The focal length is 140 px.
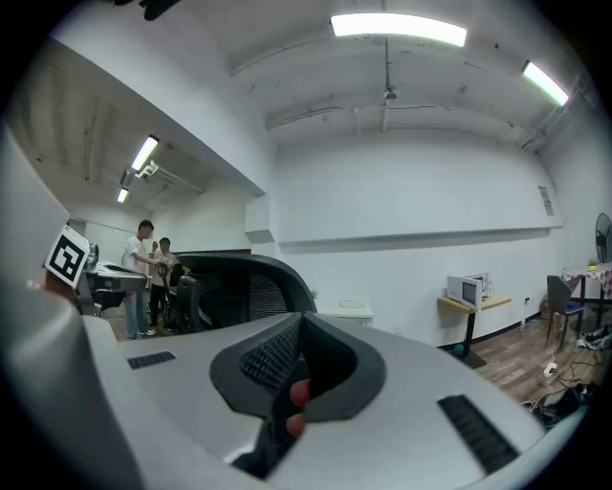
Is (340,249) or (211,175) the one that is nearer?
(340,249)

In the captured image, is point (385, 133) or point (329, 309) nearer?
point (329, 309)

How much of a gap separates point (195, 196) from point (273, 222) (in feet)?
8.81

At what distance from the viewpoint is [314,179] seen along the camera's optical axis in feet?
6.59

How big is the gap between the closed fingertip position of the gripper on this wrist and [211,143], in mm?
1677

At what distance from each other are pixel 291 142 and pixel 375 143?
4.658ft

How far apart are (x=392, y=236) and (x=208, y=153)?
7.426 feet

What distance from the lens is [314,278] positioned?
1.92 meters

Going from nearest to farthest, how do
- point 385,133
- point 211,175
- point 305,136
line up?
1. point 385,133
2. point 305,136
3. point 211,175

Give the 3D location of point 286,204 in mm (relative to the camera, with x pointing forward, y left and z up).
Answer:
(2072, 291, 574)

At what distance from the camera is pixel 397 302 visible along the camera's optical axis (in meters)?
1.54

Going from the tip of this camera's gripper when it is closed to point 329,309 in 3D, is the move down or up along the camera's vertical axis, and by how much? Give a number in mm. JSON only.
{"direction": "down", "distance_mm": 695}

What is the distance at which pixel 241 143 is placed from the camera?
1.48m

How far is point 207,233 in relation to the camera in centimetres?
257.8

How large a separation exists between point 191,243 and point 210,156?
2364mm

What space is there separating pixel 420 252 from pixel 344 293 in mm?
1113

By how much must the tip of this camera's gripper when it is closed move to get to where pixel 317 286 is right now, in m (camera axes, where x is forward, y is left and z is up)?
(1.778, -0.164, -0.528)

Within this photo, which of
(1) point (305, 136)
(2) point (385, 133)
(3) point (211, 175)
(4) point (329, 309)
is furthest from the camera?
(3) point (211, 175)

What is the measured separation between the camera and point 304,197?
6.561ft

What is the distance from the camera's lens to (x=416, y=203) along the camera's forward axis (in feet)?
5.04

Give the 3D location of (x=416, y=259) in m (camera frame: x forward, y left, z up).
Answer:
(1.560, -1.391, -0.209)

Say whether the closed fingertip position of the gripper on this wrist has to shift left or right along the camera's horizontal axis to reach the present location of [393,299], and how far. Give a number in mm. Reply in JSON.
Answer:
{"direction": "right", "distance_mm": 1088}

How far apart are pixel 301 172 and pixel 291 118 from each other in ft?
2.92

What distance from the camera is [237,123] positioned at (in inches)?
53.97

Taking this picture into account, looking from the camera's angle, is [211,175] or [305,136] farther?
[211,175]

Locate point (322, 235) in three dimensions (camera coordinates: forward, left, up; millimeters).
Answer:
(1838, -212, 95)

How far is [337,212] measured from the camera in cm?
182.6
